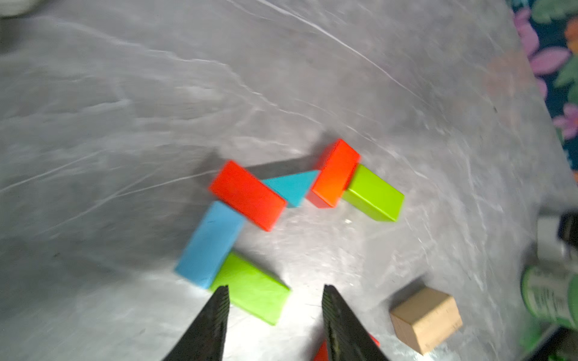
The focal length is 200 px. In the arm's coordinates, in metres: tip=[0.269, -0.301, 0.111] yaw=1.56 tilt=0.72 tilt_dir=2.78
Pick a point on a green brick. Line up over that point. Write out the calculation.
Green brick: pixel (374, 197)
Where the gripper would land: (258, 265)
Error right in the picture ≈ 0.112 m
Error up in the picture ≈ 0.054 m
Picture right, in the arm's axes = (cos(yaw), sin(yaw)) = (cos(1.56), sin(1.56)) = (0.011, 1.000)
Picture up, in the arm's axes = (-sin(yaw), cos(yaw)) = (-1.000, 0.011)
Move = error right × picture right + error up × picture up = 0.112 × (0.011, 1.000) + 0.054 × (-1.000, 0.011) = (-0.053, 0.113) m
New position = tip + move = (0.269, -0.301) + (-0.053, 0.113) = (0.216, -0.188) m
Distance to move = √((-0.053)² + 0.113²) = 0.125 m
Lined up to begin with (within 0.02 m)? 0.125 ≥ 0.02, so no
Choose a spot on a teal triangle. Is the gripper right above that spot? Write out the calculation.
Teal triangle: pixel (292, 187)
Where the gripper would land: (258, 265)
Error right in the picture ≈ 0.027 m
Error up in the picture ≈ 0.060 m
Picture right, in the arm's axes = (cos(yaw), sin(yaw)) = (cos(1.56), sin(1.56)) = (0.011, 1.000)
Picture up, in the arm's axes = (-sin(yaw), cos(yaw)) = (-1.000, 0.011)
Move = error right × picture right + error up × picture up = 0.027 × (0.011, 1.000) + 0.060 × (-1.000, 0.011) = (-0.060, 0.028) m
New position = tip + move = (0.269, -0.301) + (-0.060, 0.028) = (0.209, -0.273) m
Distance to move = √((-0.060)² + 0.028²) = 0.066 m
Lined up (within 0.02 m)? 0.066 ≥ 0.02, so no
